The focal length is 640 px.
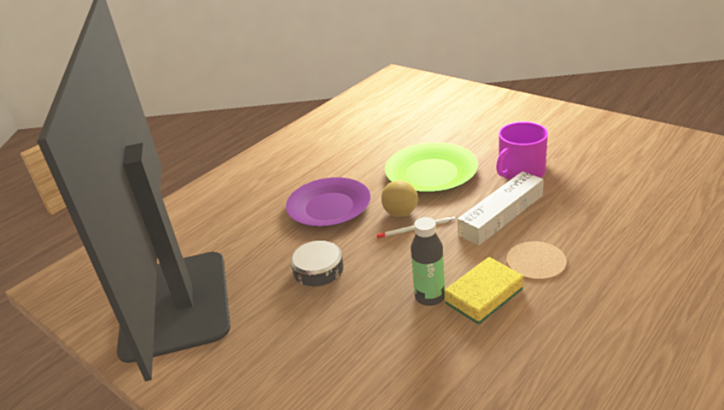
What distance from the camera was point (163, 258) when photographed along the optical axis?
3.157ft

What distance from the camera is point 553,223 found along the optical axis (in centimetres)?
111.3

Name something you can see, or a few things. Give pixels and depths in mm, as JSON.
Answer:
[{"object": "box", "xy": [499, 207], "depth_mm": 1104}, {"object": "can", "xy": [317, 263], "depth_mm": 1038}, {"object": "monitor", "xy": [127, 205], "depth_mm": 849}, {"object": "plate", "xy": [432, 166], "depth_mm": 1303}]

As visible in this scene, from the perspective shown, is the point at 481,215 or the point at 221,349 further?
the point at 481,215

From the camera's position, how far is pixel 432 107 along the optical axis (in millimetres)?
1528

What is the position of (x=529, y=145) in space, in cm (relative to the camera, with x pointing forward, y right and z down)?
(118.2, 30.8, -10.9)

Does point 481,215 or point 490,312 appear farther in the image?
point 481,215

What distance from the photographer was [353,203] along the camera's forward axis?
4.012ft

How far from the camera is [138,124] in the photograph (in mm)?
1064

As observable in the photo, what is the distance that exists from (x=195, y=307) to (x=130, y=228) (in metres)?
0.231

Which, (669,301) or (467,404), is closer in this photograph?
(467,404)

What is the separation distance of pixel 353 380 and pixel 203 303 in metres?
0.295

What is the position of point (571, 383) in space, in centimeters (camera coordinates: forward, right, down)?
(83.4, 27.1, 23.1)

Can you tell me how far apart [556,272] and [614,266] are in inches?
3.62

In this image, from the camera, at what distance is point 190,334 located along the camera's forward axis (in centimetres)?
97.2

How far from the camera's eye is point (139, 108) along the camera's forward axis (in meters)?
1.107

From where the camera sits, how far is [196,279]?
1.078 metres

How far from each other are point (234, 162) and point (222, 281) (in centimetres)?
41.3
